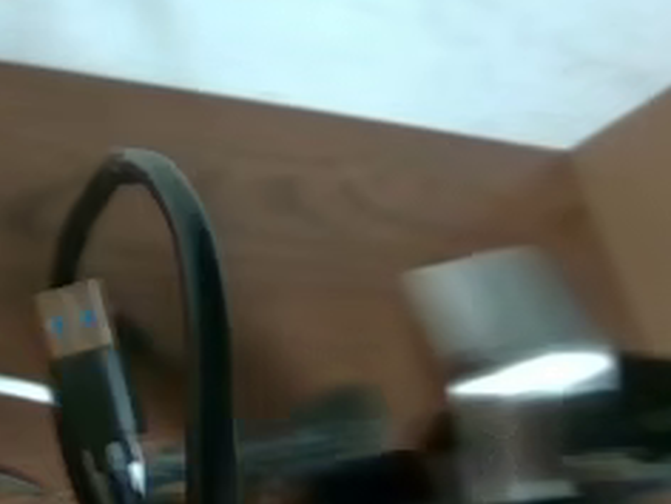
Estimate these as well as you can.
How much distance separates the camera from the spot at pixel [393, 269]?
Somewhere near 73.8 centimetres.
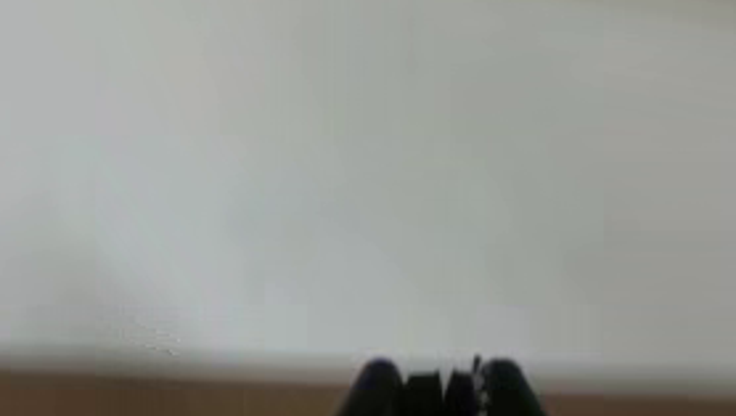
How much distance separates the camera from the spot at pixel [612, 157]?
Somewhere near 61.8 centimetres.
